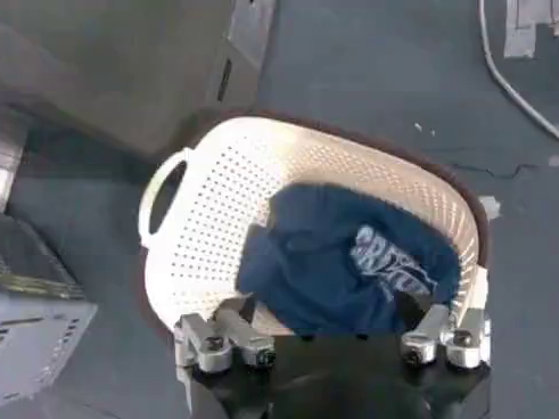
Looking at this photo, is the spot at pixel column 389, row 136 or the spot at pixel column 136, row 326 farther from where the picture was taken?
spot at pixel column 136, row 326
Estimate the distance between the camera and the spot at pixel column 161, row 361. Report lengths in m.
0.532
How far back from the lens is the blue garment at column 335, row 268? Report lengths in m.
0.407
